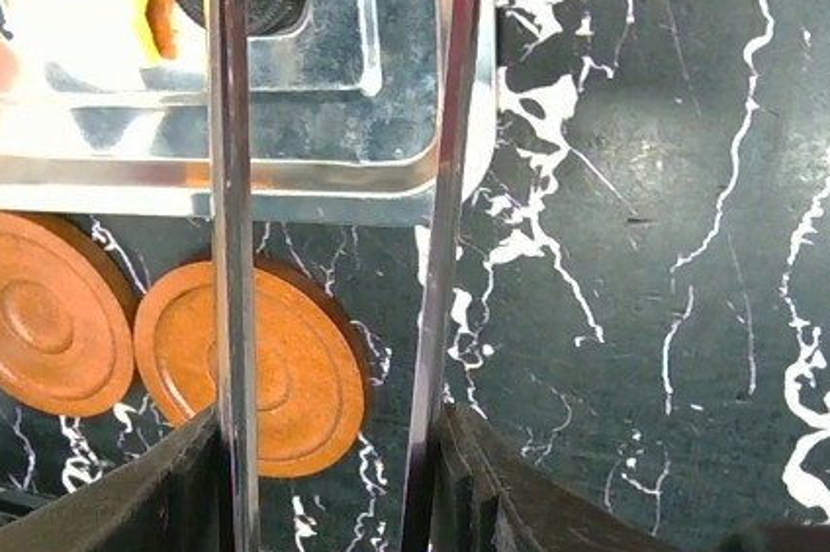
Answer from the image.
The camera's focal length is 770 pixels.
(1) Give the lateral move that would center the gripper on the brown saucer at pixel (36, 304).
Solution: That's 0.148 m left.
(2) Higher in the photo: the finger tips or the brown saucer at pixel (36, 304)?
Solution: The brown saucer at pixel (36, 304) is higher in the photo.
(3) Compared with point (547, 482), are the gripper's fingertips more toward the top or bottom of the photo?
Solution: The gripper's fingertips are nearer the top of the photo than point (547, 482).
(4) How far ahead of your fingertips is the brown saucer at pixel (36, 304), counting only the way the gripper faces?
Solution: It's 0.158 m.
